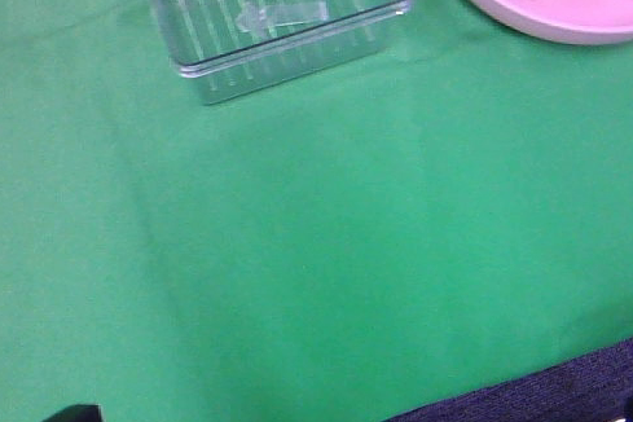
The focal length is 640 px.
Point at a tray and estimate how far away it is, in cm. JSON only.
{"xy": [273, 42], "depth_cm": 33.9}
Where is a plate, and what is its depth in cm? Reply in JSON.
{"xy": [584, 14], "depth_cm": 39.3}
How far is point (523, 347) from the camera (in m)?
0.36
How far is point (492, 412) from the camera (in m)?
1.04
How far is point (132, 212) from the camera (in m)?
0.36
